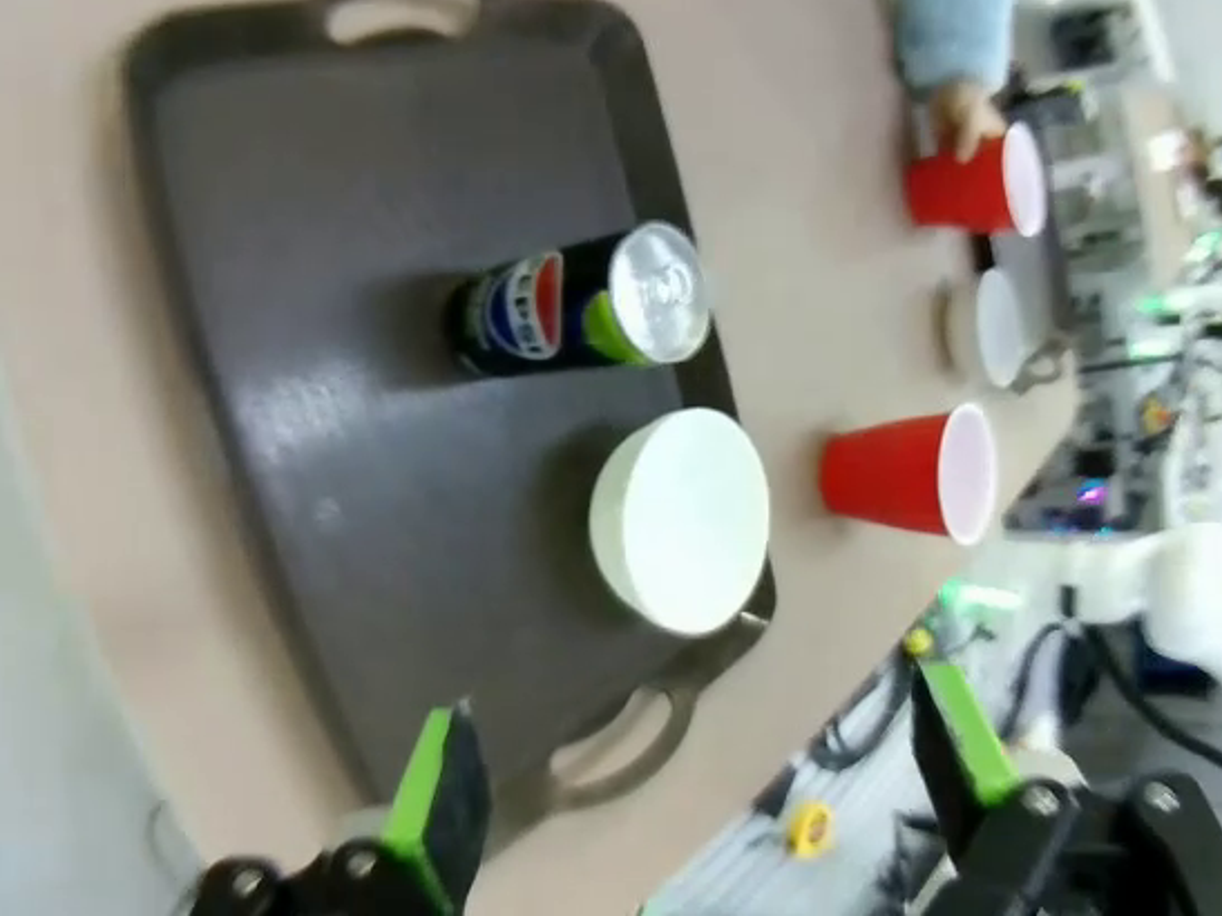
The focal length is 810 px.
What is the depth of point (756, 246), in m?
0.545
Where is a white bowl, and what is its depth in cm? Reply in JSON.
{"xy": [680, 517], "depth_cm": 39.0}
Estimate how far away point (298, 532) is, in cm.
30.2
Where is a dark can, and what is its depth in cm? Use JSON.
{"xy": [584, 300], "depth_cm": 28.8}
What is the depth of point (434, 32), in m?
0.360
